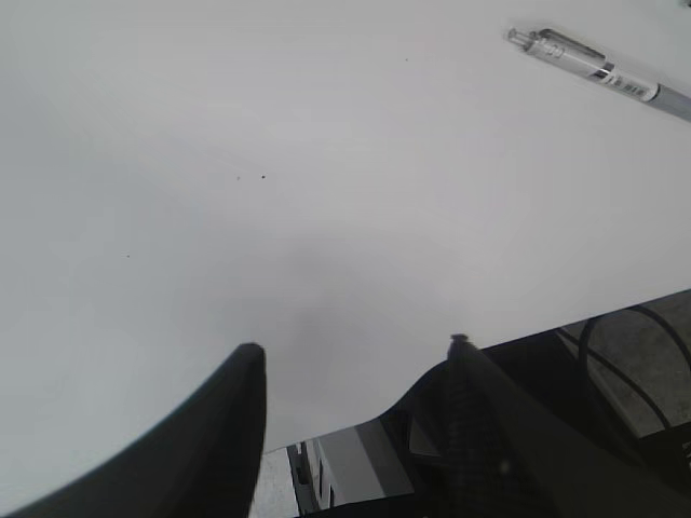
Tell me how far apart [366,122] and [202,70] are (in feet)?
0.291

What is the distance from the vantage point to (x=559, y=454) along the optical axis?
75mm

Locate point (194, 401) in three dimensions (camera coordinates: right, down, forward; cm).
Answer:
(-2.6, 2.8, 9.2)

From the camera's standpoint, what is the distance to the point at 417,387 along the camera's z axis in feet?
1.061

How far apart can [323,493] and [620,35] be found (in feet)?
2.269

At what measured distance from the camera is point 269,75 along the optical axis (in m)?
0.276

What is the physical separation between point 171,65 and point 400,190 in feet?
0.446

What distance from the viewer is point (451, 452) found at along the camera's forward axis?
11.3 cm

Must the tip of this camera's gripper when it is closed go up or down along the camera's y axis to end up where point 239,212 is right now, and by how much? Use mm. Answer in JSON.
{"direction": "up", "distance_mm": 47}

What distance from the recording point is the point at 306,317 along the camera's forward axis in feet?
0.991

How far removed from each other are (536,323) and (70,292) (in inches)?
10.52

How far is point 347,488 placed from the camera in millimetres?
702

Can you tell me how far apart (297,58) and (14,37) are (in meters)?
0.133

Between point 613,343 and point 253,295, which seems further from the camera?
point 613,343

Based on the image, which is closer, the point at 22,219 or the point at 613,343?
the point at 22,219

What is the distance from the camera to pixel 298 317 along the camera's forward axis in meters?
0.301

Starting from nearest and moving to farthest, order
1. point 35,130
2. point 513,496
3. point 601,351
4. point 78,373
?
point 513,496
point 35,130
point 78,373
point 601,351

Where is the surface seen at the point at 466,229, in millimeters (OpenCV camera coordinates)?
(71, -7, 313)

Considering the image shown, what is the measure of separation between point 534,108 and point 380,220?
11.0cm

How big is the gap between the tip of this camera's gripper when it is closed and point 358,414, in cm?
21.0

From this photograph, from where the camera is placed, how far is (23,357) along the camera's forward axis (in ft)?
0.906

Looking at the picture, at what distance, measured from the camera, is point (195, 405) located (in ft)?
0.297

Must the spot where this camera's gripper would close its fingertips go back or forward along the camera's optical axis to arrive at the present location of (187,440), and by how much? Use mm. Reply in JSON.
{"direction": "back", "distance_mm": 41}

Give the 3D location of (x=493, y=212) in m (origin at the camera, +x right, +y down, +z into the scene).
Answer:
(0.087, -0.017, 0.314)

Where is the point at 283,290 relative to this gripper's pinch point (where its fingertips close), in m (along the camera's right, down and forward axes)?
(-0.037, -0.004, 0.176)

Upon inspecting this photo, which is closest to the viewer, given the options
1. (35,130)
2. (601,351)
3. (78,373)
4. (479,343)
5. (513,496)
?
(513,496)

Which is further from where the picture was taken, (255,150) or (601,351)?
(601,351)
